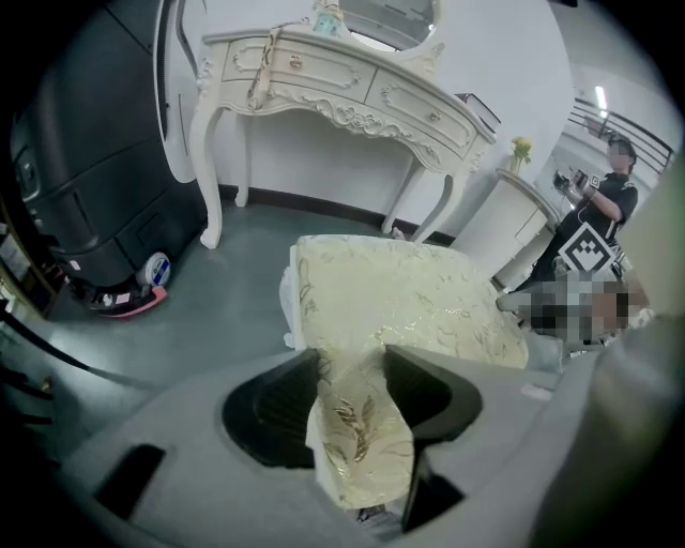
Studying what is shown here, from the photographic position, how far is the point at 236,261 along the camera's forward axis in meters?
0.596

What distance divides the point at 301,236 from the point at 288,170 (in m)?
0.392

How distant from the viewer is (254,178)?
79.4cm

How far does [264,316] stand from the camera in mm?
503

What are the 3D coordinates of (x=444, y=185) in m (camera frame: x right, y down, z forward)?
(0.409, -0.358, 0.564)

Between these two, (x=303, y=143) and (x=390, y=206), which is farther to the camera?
(x=390, y=206)

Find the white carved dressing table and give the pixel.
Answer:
[320,74]

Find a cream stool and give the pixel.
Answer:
(407, 300)

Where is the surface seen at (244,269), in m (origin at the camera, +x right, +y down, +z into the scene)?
(-0.406, -0.012, 0.590)

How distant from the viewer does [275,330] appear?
0.485 m

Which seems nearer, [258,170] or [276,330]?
[276,330]

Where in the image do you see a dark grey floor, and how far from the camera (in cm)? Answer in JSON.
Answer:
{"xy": [203, 311], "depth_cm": 42.9}

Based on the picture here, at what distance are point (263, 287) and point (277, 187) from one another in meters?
0.642

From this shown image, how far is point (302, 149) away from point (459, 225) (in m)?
1.332

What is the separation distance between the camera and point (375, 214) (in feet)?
3.533

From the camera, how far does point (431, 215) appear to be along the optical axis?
65.2 cm

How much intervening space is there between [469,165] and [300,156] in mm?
801

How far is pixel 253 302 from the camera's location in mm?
518

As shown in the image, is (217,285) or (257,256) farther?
(257,256)

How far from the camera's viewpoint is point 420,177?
79.4 cm
